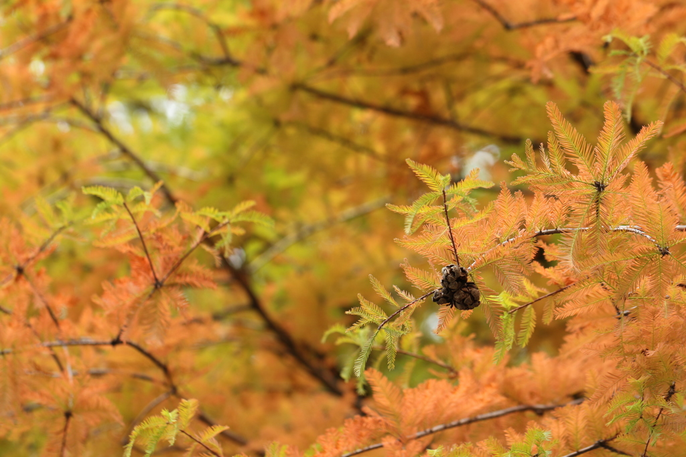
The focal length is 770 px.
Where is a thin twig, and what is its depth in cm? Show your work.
Location: (227, 265)
Edges: (74, 98), (337, 395)
Size in pixels = √((337 − 74)² + (395 − 98)²) = 397 px
True size ≈ 38.3 cm
Depth = focal length × true size / size in pixels = 770 × 38.3 / 397 = 74.3 cm
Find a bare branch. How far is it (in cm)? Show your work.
Location: (406, 114)
Edges: (293, 87), (520, 140)
Size in pixels = √((520 − 293)² + (140 − 87)²) = 233 px
True size ≈ 21.3 cm
Depth = focal length × true size / size in pixels = 770 × 21.3 / 233 = 70.4 cm
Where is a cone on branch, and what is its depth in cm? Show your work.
Location: (457, 289)
Edges: (441, 270), (473, 308)
Size in pixels = √((473 − 441)² + (308 − 270)²) = 50 px
True size ≈ 2.5 cm
Depth = focal length × true size / size in pixels = 770 × 2.5 / 50 = 38.5 cm
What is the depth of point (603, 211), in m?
0.381
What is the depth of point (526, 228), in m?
0.391
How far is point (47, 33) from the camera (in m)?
0.653
